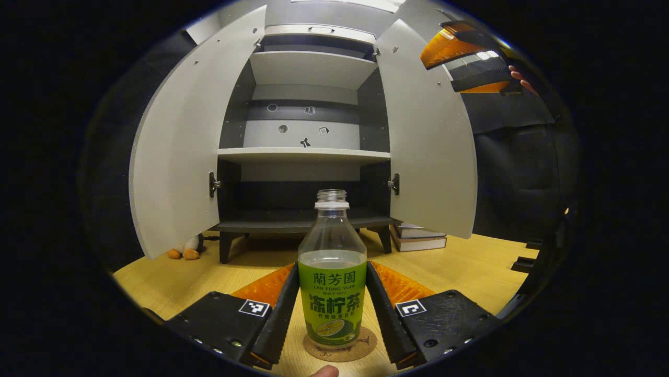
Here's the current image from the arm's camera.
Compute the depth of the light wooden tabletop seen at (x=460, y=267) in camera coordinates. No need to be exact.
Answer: 30 centimeters
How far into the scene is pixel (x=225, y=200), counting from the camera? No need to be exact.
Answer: 36 centimeters
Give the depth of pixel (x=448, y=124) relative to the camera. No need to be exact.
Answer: 22 centimeters
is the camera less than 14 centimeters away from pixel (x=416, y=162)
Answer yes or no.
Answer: no
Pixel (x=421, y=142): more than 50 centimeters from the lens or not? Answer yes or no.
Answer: no
